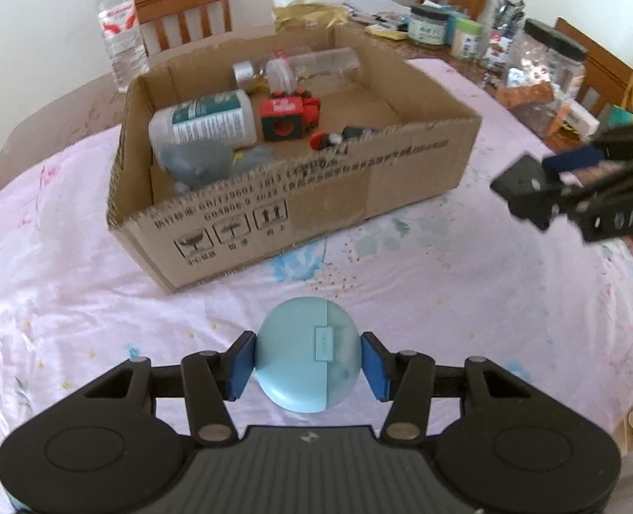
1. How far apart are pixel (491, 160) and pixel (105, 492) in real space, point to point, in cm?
Somewhere around 35.7 cm.
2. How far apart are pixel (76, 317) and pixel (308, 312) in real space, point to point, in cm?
Somewhere around 18.3 cm.
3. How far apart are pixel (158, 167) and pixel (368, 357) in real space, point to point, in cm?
Somewhere around 23.8 cm.
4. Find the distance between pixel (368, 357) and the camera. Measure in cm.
It's about 12.8 cm away.
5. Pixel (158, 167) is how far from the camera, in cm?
25.3 cm or so.
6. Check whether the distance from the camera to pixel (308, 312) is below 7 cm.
No
